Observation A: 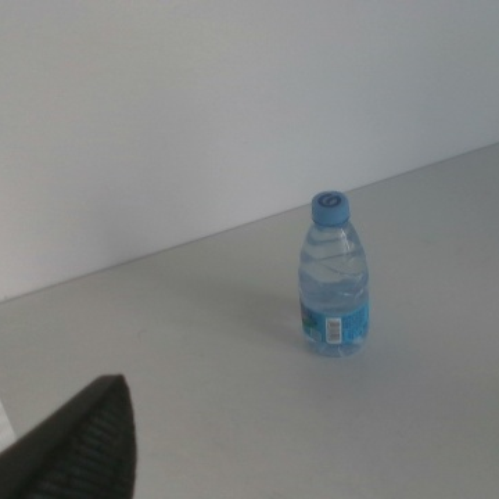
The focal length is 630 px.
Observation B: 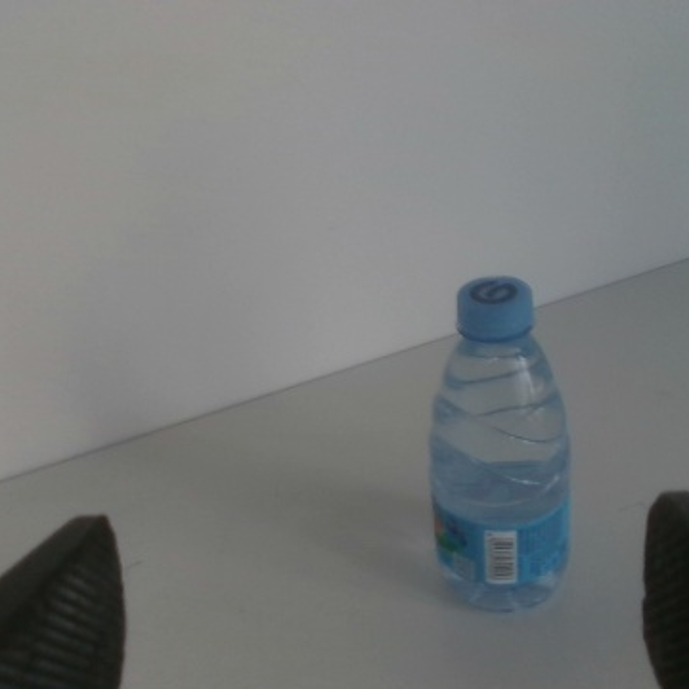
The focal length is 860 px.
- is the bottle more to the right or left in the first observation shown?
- Right.
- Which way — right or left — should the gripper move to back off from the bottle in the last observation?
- Left.
